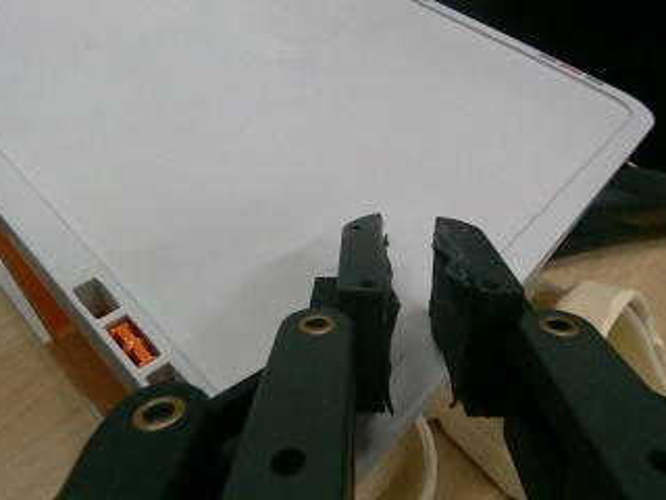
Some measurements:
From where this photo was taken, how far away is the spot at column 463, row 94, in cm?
18.6 cm.
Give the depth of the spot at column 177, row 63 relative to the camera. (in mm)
168 mm.
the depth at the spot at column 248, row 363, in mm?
83 mm.
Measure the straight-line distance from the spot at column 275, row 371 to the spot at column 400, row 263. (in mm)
52 mm.
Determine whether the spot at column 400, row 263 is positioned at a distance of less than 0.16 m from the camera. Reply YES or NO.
YES.
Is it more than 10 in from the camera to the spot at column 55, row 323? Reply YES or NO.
NO.
